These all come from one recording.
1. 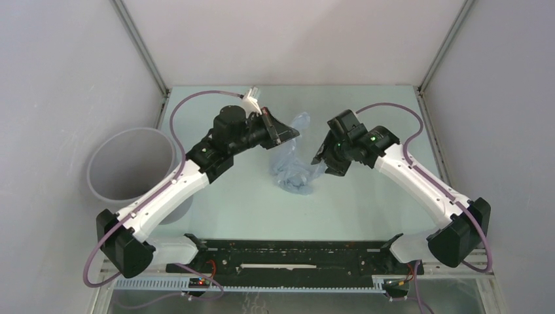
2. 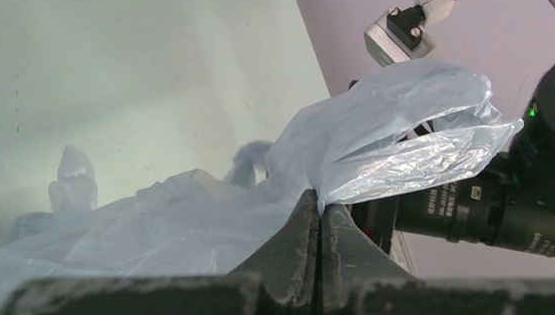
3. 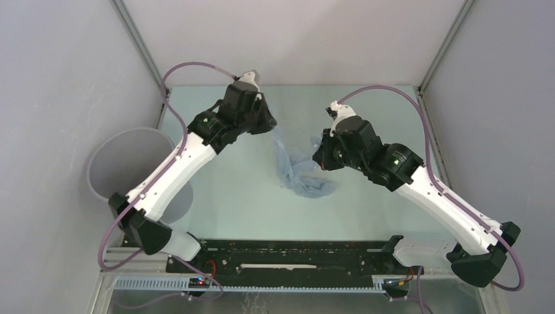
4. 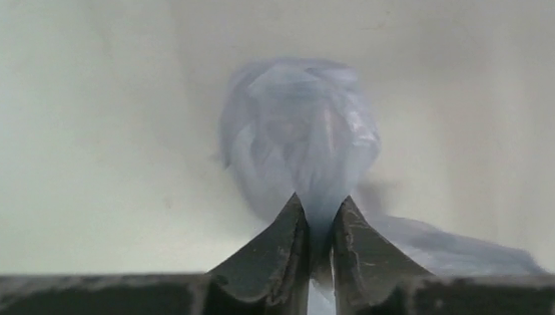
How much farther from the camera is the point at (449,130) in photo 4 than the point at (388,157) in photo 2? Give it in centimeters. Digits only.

38.4

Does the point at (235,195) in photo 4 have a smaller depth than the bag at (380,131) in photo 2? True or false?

False.

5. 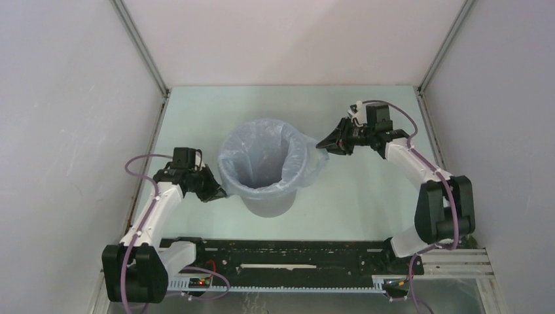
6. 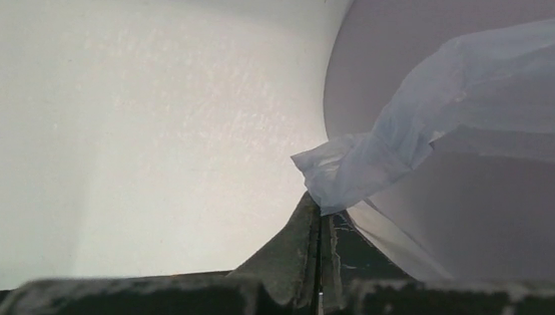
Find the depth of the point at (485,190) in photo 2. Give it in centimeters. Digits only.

21.5

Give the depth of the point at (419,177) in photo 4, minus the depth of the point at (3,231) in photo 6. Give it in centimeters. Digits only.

30.2

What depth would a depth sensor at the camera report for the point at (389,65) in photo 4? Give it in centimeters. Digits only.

48.7

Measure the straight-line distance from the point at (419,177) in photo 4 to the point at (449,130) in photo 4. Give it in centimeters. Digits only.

7.4

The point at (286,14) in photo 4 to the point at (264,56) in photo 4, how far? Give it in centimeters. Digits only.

5.2

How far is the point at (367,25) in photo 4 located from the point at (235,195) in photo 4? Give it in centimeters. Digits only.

24.0

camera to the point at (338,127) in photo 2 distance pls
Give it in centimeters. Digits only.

14.3

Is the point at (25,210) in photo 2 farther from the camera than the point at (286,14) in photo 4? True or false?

False.

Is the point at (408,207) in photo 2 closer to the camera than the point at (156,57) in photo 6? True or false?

False.

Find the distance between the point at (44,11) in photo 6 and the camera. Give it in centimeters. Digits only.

15.4

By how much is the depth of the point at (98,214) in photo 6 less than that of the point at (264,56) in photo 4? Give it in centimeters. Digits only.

22.4

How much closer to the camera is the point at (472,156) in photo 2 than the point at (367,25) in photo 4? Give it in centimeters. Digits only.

34.1

